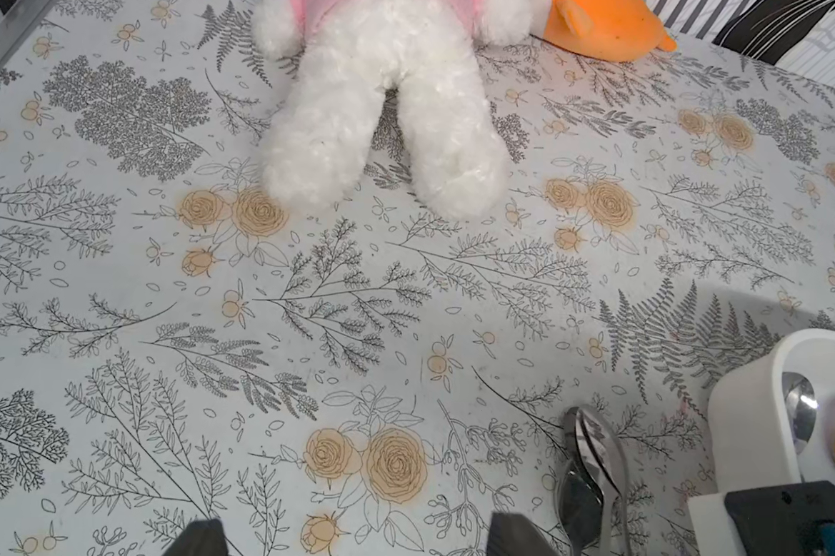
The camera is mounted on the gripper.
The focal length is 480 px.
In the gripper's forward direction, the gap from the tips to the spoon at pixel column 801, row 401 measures 7 inches.
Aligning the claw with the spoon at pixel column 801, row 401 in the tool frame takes 12 inches right and 5 inches down.
